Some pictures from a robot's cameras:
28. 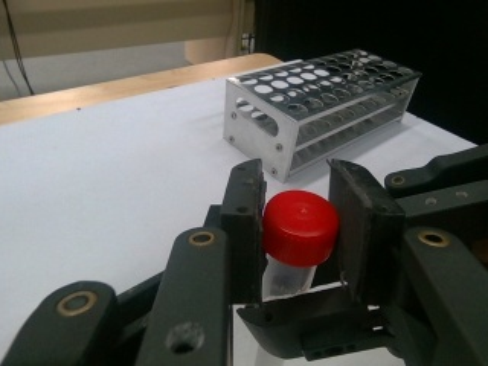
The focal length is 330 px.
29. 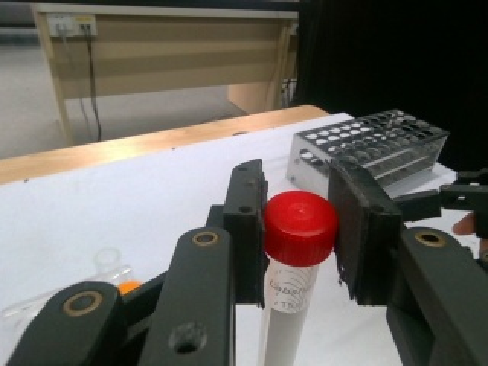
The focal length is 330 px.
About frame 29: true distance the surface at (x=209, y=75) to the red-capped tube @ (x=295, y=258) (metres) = 1.765
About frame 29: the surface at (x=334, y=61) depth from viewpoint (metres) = 1.482
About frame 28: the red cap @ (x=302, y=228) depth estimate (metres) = 0.093
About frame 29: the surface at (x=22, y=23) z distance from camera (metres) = 3.261
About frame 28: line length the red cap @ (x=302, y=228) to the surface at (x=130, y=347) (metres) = 0.052
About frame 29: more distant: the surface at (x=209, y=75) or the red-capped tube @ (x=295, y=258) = surface at (x=209, y=75)
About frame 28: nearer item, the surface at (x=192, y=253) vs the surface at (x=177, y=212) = surface at (x=192, y=253)
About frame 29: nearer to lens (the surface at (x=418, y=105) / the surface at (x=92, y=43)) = surface at (x=418, y=105)
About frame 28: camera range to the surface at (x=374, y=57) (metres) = 0.446
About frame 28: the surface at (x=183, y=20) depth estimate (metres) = 1.600
